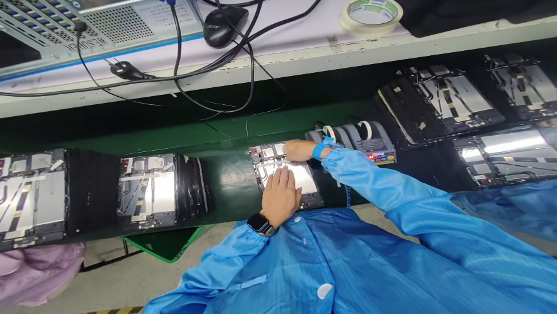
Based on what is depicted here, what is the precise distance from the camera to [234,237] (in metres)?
0.411

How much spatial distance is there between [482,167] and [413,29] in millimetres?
422

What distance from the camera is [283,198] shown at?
1.496ft

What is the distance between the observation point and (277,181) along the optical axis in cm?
49.2

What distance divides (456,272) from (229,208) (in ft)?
2.014

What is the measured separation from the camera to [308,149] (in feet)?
1.427

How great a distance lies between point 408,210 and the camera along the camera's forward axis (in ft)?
1.104

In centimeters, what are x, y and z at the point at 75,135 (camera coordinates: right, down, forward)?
(-90.5, -12.3, 82.7)

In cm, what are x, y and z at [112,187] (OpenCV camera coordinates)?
(-43.4, 10.6, 50.2)

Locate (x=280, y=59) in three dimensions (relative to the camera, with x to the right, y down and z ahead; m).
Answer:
(0.003, -0.215, 0.317)

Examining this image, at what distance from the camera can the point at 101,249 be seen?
54.95 inches

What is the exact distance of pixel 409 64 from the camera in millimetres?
506

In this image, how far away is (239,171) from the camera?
733mm

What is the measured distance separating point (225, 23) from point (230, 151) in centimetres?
52.1

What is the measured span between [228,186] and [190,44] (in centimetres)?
56.3

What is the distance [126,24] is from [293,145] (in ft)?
1.331

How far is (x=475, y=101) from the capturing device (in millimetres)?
491

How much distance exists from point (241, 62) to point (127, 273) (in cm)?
197.4
